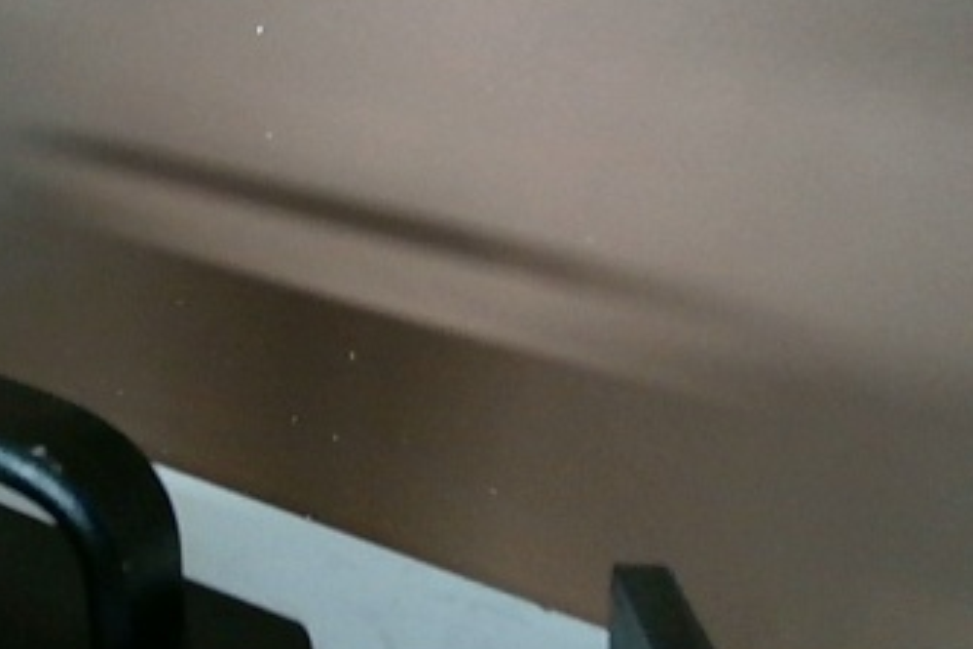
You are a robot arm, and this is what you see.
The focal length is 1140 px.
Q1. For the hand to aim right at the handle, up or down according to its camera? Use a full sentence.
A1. To face the handle head-on, the arm should shift in its camera frame up.

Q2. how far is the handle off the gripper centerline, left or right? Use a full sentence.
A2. To be in line with the handle, the fingertips should slide 28 mm to the left.

